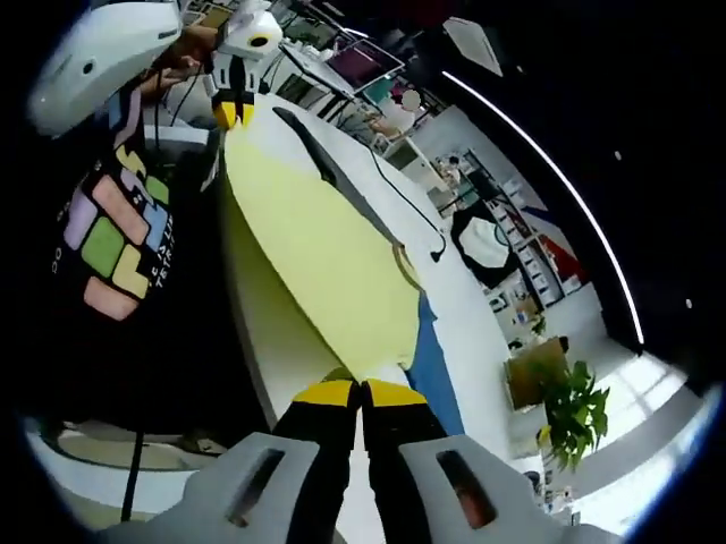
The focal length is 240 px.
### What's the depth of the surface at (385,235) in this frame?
About 50.8 cm.

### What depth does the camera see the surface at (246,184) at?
About 27.4 cm.

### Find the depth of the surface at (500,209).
About 459.5 cm.

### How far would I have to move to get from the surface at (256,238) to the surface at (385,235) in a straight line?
About 31.4 cm.

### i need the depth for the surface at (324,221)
About 36.7 cm.

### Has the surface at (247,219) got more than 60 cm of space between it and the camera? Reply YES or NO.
NO.

